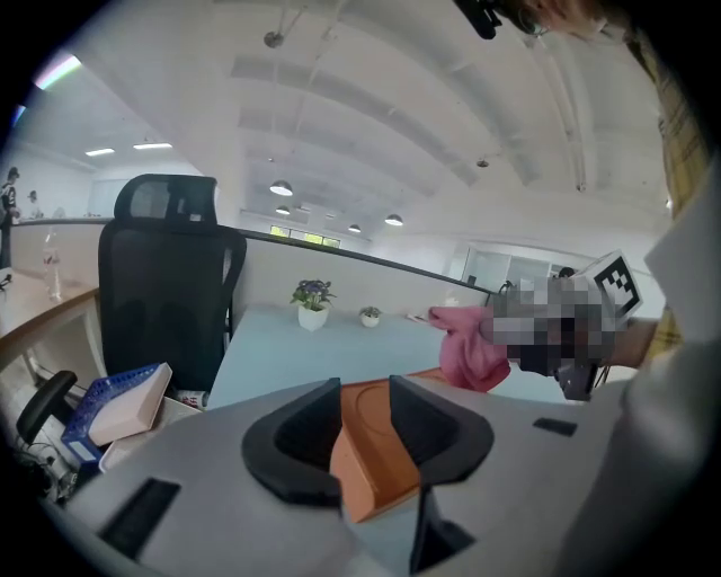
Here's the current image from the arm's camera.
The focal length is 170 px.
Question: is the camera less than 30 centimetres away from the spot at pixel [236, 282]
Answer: no

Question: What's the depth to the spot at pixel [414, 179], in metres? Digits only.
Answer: 3.883

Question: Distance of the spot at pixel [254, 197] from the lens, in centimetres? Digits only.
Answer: 452.3

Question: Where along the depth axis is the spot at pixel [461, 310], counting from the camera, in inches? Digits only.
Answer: 7.9

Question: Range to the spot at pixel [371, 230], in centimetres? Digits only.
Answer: 574.3

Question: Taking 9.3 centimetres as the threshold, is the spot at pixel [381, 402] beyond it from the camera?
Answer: yes

